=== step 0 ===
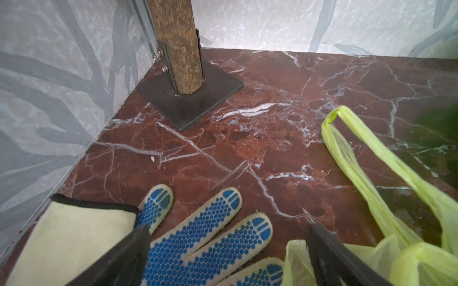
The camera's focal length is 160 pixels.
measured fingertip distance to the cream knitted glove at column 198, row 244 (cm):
7.2
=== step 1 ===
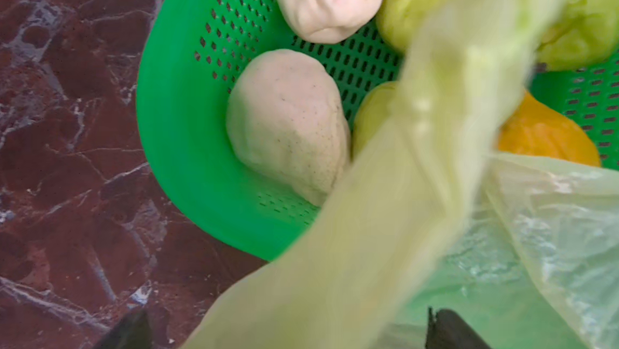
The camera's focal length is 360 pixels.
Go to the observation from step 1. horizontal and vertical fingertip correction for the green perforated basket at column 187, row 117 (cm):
left 4.8, up 1.4
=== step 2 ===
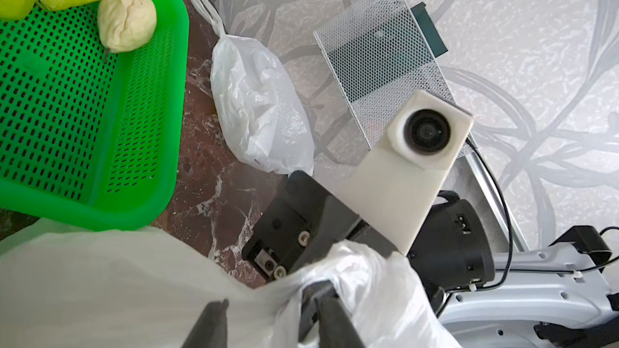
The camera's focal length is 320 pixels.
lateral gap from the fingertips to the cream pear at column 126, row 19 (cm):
left 19.6
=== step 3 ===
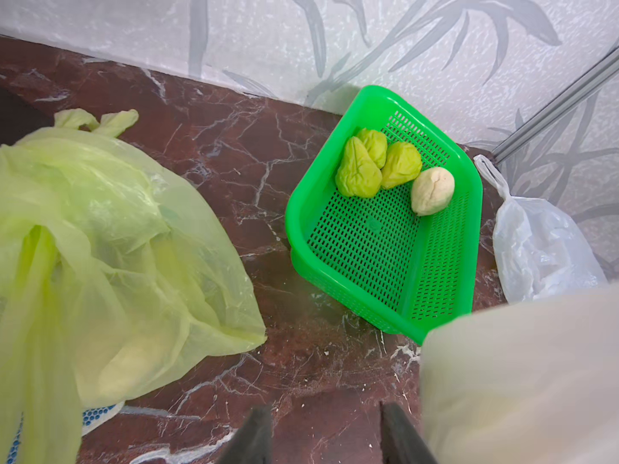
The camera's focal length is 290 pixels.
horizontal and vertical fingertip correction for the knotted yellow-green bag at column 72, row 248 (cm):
left 13.3, up 2.3
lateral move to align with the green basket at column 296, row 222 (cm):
left 3.3
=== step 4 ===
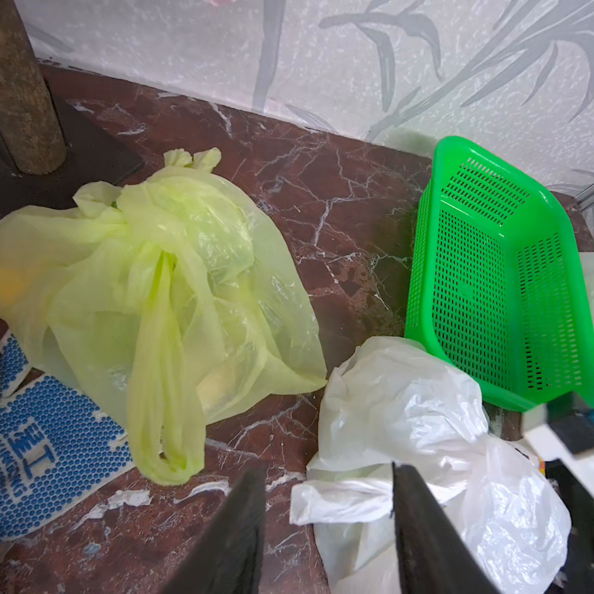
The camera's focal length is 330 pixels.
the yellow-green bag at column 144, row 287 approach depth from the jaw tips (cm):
10.4
